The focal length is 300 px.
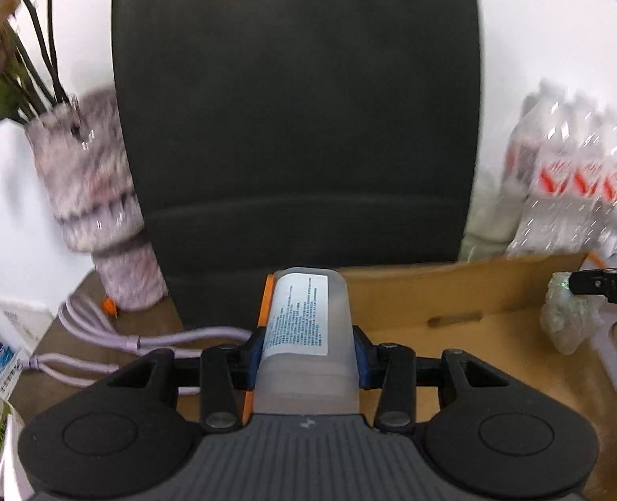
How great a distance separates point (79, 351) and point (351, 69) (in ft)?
1.23

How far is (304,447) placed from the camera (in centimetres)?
5.0

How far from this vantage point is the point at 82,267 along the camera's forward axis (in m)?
0.43

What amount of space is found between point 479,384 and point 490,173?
0.30m

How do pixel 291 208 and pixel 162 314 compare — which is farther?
pixel 162 314

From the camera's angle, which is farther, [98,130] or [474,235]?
[474,235]

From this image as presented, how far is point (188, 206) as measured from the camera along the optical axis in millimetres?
209

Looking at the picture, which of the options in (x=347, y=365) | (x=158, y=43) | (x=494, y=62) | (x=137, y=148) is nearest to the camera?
(x=347, y=365)

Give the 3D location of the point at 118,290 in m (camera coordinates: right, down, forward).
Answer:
(-0.215, 0.044, 0.286)

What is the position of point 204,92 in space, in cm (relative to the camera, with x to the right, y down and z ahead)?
(-6.7, -10.3, 16.6)

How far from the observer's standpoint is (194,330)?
0.26 meters

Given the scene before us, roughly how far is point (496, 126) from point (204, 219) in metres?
0.31

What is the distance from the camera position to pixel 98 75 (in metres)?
0.23

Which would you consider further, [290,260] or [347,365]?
[290,260]

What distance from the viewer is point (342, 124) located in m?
0.18

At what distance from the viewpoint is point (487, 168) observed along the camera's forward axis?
0.963 ft

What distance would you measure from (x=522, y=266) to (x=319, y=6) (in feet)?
0.86

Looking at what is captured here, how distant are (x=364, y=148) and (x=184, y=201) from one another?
5.29 inches

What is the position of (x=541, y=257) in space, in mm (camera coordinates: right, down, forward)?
(220, 5, 217)

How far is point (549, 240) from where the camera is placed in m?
0.30

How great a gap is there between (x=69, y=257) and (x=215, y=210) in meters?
0.43

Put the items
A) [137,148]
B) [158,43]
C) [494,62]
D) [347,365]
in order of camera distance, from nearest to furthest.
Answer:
[347,365] < [158,43] < [137,148] < [494,62]

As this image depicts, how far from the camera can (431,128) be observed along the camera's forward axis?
0.17 meters
